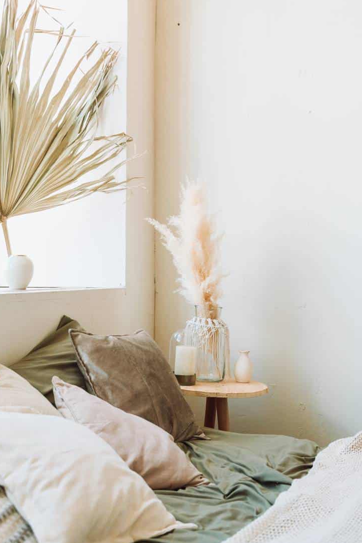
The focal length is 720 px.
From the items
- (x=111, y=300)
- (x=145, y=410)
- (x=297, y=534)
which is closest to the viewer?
(x=297, y=534)

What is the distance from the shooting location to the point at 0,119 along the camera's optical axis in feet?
7.91

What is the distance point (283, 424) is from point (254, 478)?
119 centimetres

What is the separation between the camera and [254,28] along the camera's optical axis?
3.22 metres

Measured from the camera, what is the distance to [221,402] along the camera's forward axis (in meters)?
2.90

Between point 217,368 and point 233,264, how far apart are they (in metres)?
0.56

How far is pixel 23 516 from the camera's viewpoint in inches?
55.9

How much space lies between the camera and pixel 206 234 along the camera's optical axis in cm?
296

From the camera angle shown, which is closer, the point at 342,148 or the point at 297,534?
the point at 297,534

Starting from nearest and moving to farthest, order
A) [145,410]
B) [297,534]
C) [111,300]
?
1. [297,534]
2. [145,410]
3. [111,300]

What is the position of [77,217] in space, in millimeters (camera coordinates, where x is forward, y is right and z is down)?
(3143, -457, -238)

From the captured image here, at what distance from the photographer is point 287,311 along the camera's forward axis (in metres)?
3.18

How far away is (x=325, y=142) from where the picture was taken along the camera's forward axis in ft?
10.2

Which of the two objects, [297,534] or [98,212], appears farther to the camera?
[98,212]

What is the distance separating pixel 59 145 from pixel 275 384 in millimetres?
1417

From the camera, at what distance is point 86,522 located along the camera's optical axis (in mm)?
1424

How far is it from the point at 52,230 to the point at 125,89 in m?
0.71

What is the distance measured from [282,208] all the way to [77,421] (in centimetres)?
159

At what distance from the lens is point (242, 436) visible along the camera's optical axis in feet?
8.24

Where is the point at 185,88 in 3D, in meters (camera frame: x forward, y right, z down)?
(3.38, 0.02, -0.88)

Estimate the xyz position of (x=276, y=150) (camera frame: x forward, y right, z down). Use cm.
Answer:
(319, 43, -55)

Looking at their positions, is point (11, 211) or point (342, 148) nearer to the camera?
point (11, 211)

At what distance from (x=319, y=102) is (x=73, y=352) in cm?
159
